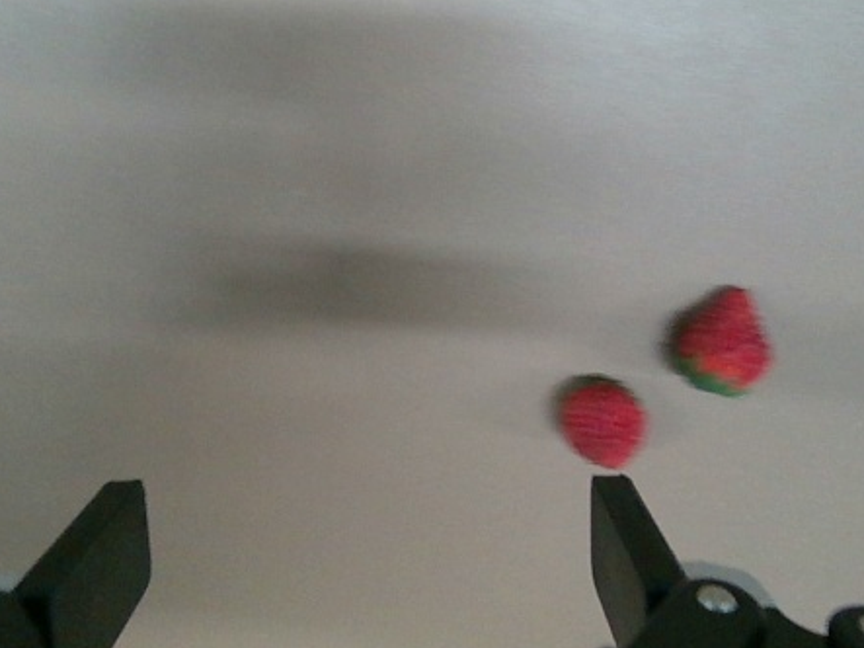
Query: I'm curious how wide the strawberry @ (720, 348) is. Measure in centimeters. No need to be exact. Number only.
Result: 3
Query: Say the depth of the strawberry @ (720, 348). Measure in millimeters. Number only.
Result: 264
